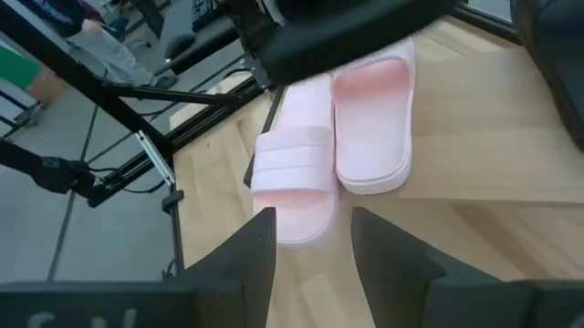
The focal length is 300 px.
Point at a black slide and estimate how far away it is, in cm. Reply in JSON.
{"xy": [548, 19], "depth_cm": 27.6}
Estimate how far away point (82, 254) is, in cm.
224.1
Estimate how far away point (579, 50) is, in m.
0.264
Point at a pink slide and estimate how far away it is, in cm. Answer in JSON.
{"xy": [374, 81], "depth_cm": 34.0}
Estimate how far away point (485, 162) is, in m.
0.281
